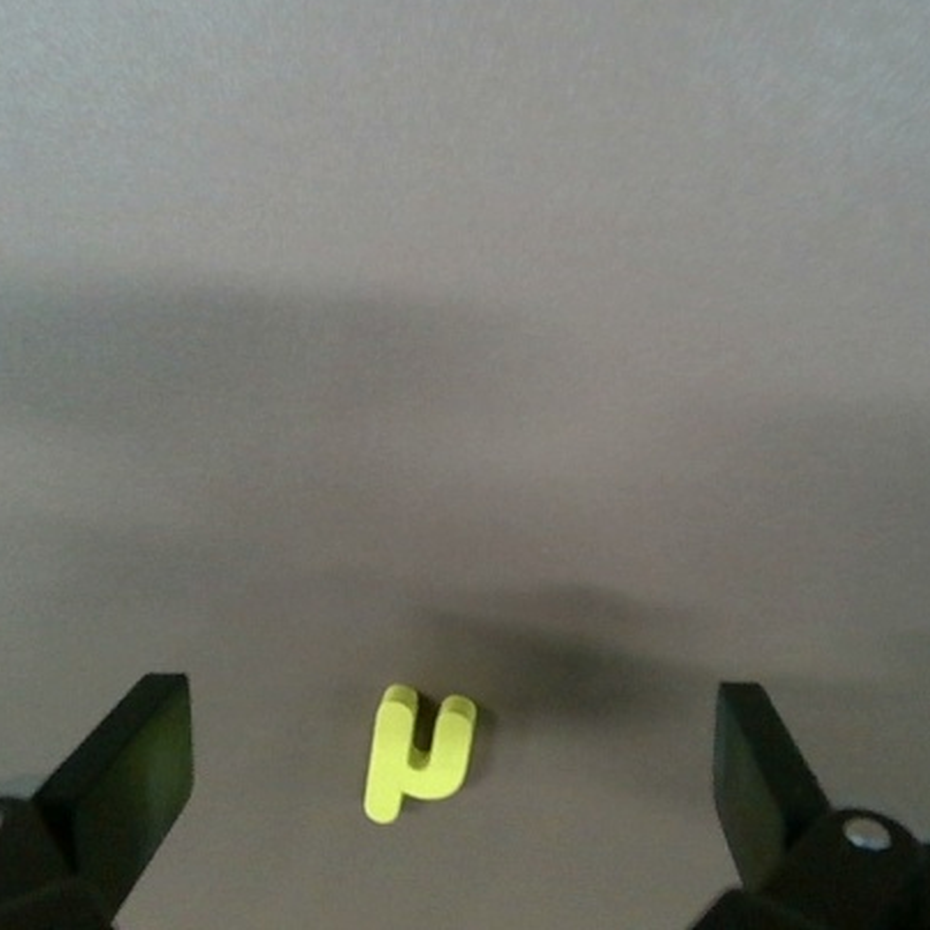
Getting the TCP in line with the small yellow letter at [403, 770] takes 1.6 cm left and 3.4 cm down.
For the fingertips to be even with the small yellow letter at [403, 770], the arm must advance 4.7 cm.
